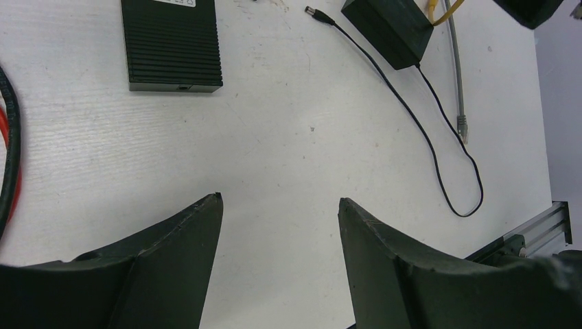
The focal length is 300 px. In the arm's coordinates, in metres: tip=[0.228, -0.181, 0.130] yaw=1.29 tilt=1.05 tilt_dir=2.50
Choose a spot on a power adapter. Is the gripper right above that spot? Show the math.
Power adapter: at (390, 20)
Where the gripper would land: (209, 195)
Offset right in the image ≈ 0.179 m
Offset up in the image ≈ 0.189 m
Image right, in the arm's axes = (cos(yaw), sin(yaw)) = (cos(1.29), sin(1.29)) = (0.277, 0.961)
Image up, in the arm's axes = (-sin(yaw), cos(yaw)) = (-0.961, 0.277)
Move = offset right · image right + offset up · image up = 0.179 · (0.277, 0.961) + 0.189 · (-0.961, 0.277) = (-0.132, 0.224) m
New position = tip + move = (0.228, -0.181) + (-0.132, 0.224) = (0.096, 0.043) m
Length of the move = √((-0.132)² + 0.224²) = 0.260 m
Lined up (within 0.02 m)? 0.260 ≥ 0.02, so no
